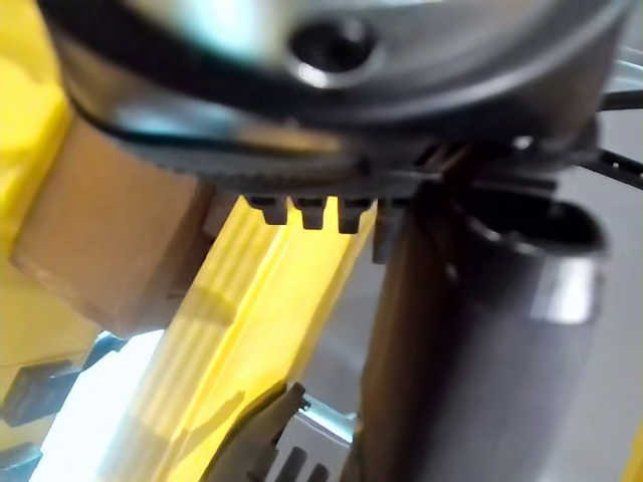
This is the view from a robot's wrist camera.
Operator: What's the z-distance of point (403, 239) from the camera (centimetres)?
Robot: 6.0 centimetres.
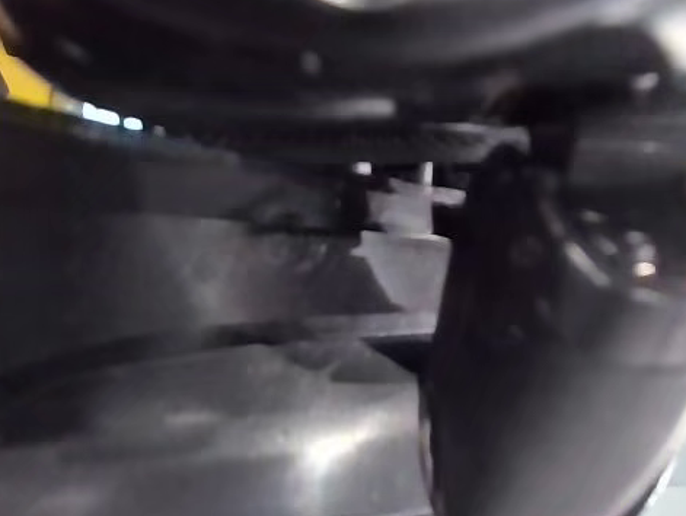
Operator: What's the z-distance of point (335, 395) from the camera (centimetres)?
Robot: 9.1 centimetres.
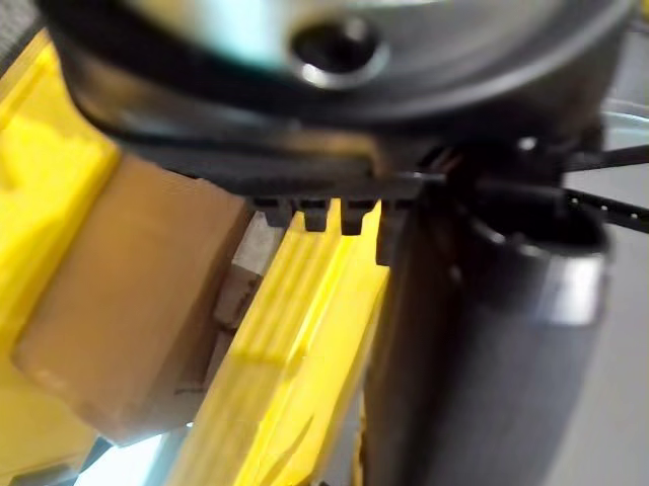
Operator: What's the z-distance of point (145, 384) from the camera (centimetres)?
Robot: 42.7 centimetres.
